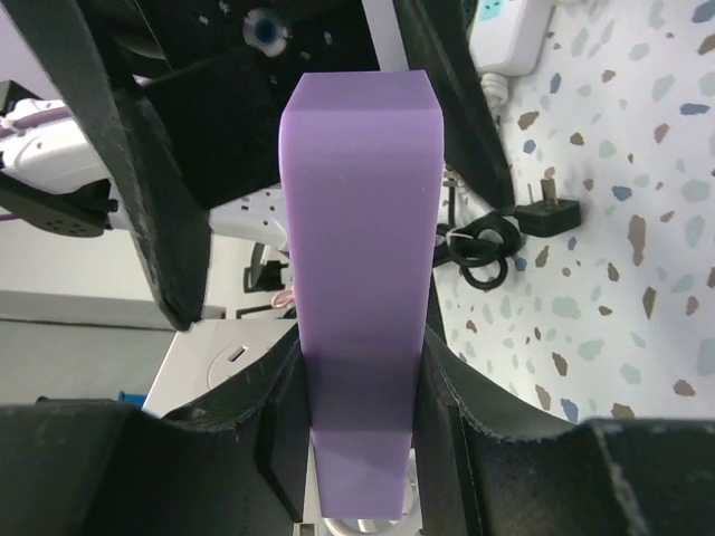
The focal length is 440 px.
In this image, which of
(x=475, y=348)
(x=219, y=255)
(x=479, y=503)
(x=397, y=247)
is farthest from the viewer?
(x=219, y=255)

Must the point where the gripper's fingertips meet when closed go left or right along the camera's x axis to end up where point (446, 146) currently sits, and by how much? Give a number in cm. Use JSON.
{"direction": "right", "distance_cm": 2.3}

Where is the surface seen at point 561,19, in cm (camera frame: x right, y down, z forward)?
(15.5, -20.3, 34.6)

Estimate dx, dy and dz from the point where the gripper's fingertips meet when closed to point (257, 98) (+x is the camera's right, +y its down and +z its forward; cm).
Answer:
(-3.8, -8.1, 0.7)

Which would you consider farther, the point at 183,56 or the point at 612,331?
the point at 612,331

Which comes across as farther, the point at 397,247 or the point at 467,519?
the point at 397,247

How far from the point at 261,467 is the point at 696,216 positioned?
260 mm

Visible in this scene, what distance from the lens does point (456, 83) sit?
0.354 ft

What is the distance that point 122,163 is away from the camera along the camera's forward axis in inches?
4.54

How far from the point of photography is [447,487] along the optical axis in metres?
0.076

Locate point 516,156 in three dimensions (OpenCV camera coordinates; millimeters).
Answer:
(132, -104, 385)

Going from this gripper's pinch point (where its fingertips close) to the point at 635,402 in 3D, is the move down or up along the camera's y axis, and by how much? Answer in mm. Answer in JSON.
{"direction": "down", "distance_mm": 57}

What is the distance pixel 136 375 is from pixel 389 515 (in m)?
3.062

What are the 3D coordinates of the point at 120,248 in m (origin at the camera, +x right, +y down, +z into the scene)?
(-1.632, -0.175, 2.891)

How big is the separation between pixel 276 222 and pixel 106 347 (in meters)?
2.873

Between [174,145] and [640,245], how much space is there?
0.846 ft

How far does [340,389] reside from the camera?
0.118 m

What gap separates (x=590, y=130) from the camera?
30.8cm

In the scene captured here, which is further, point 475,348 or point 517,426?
point 475,348

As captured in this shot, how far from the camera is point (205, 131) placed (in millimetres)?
156

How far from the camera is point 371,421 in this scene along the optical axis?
0.125 meters

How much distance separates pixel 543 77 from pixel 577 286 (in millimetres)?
180

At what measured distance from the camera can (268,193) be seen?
484 millimetres

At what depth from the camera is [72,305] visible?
110.16 inches

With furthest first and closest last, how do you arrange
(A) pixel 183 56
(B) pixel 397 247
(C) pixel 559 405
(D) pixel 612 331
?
(C) pixel 559 405 > (D) pixel 612 331 > (A) pixel 183 56 > (B) pixel 397 247

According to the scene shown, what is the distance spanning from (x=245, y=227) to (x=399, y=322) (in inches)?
15.72

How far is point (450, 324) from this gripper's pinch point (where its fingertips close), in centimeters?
32.9
